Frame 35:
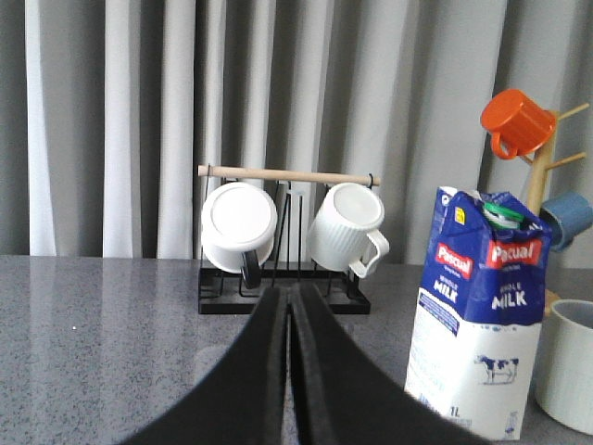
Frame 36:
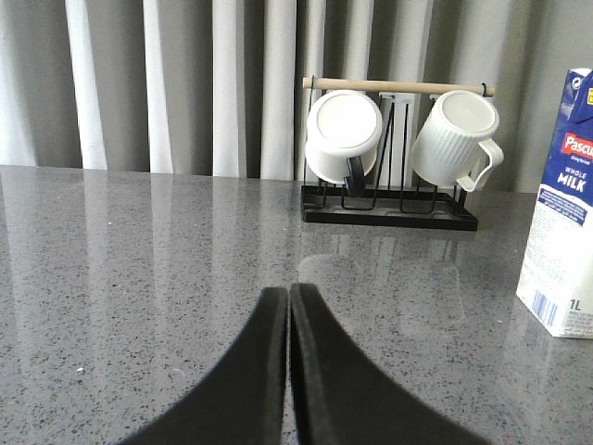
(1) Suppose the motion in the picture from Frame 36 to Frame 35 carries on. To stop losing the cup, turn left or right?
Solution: left
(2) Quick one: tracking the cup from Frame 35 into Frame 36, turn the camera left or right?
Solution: right
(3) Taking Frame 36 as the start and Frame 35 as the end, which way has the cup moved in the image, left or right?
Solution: left
